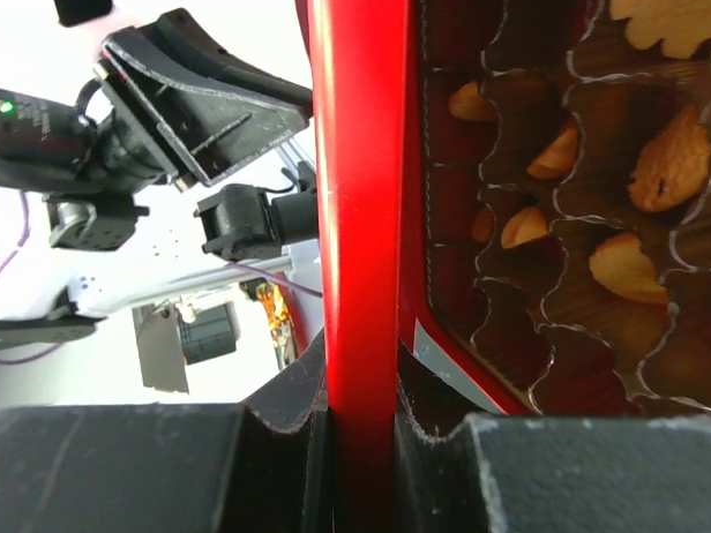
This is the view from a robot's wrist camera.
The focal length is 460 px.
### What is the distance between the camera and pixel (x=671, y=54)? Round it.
12cm

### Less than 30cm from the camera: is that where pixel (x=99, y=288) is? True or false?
false

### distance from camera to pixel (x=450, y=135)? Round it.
22cm

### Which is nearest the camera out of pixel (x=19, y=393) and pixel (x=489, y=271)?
pixel (x=489, y=271)

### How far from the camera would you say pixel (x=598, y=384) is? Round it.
19cm

